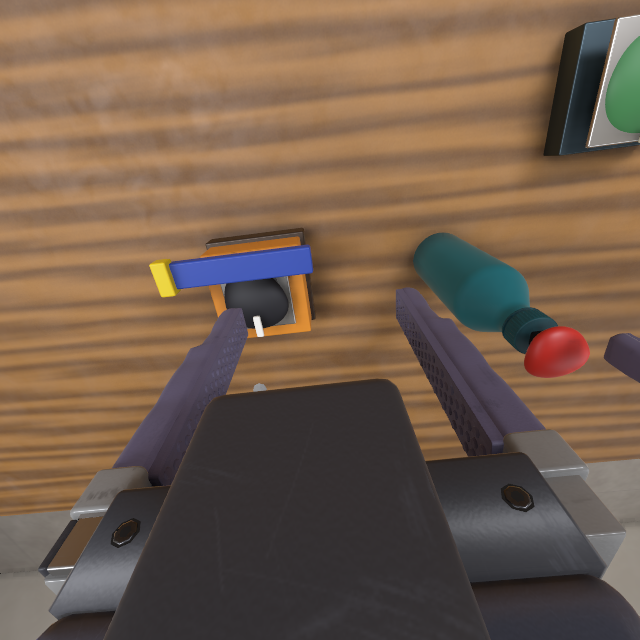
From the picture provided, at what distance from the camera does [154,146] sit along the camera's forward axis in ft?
1.158

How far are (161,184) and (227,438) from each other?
41.2 centimetres

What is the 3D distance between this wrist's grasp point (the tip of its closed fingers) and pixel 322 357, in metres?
0.323

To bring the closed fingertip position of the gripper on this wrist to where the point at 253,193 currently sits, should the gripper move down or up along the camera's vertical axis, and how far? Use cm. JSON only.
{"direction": "up", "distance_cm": 14.8}

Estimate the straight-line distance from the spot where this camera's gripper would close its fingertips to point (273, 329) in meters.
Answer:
0.227

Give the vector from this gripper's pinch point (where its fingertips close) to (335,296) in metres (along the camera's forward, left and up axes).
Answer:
(0.271, -0.022, 0.029)

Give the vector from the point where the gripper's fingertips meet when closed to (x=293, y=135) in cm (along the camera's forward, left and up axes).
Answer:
(18.1, 2.9, 20.2)

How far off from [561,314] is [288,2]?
50.8cm

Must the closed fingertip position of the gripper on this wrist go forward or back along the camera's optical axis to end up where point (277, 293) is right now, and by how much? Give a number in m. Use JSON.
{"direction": "forward", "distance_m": 0.175}

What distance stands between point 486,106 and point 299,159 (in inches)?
8.28

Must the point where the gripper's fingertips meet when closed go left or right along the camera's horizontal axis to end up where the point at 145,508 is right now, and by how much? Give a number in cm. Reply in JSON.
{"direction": "left", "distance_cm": 3.2}

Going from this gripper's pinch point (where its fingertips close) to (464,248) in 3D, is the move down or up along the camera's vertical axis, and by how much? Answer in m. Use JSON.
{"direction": "up", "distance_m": 0.071}

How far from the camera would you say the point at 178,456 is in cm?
8.8

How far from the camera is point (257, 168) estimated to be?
0.364 meters

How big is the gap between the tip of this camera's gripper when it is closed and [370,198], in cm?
26.4

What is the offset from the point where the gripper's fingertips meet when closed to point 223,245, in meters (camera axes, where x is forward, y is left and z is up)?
(0.211, 0.117, 0.086)

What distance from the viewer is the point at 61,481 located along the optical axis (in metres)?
0.610

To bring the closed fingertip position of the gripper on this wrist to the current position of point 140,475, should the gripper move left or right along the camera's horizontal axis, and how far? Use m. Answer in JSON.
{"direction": "left", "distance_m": 0.043}

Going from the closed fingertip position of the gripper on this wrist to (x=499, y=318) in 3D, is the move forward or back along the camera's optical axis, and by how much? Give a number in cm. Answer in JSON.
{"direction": "forward", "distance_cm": 8.4}

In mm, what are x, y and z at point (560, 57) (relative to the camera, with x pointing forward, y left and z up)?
(321, -247, 269)
